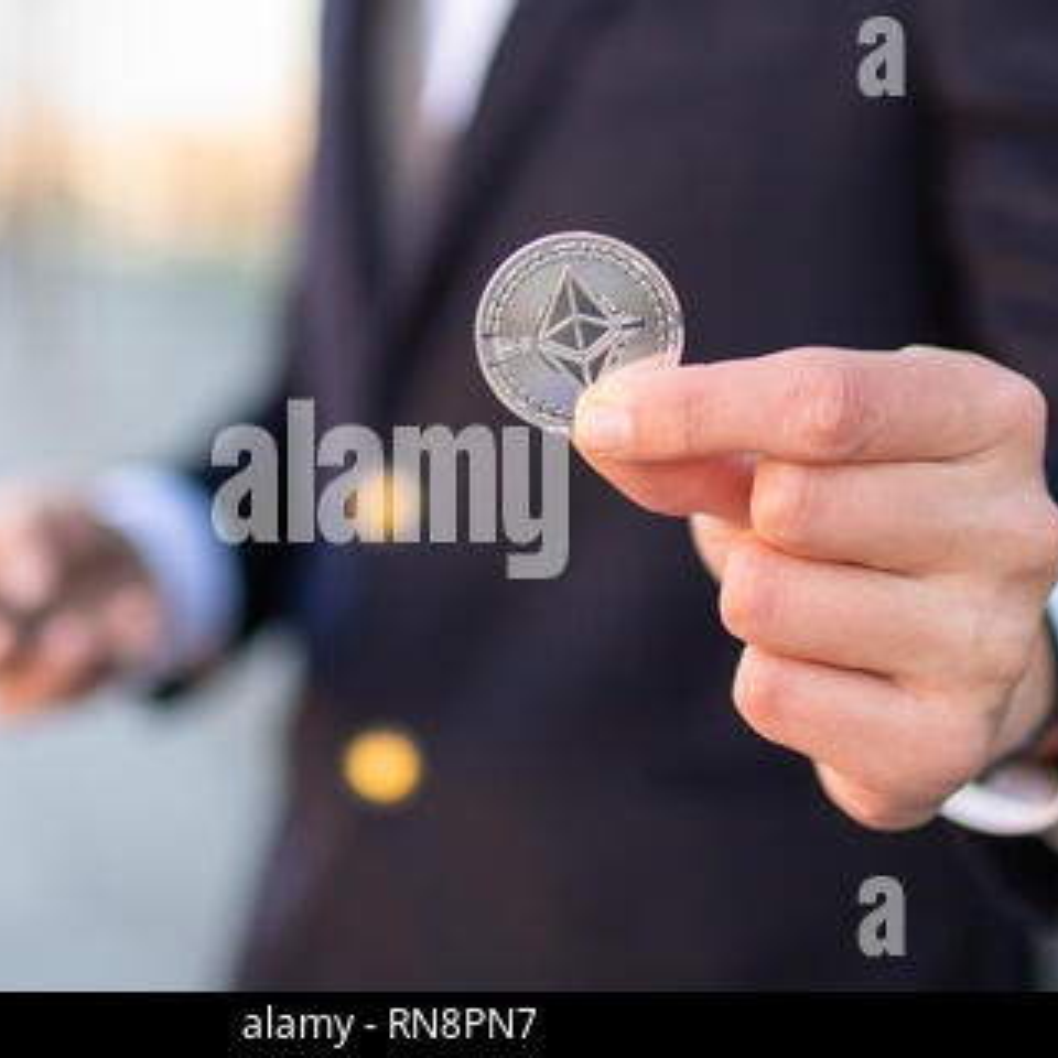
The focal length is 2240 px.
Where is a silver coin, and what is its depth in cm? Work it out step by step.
Location: (573, 322)
Opposite edges: (484, 371), (662, 272)
Size in pixels = sqrt((662 - 484)^2 + (371 - 272)^2) = 204 px
Real size: about 3.9 cm
Depth = focal length * real size / size in pixels = 2240 * 3.9 / 204 = 42.8 cm
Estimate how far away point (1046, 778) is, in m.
0.48
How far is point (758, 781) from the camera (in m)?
0.60
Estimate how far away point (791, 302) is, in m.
0.58
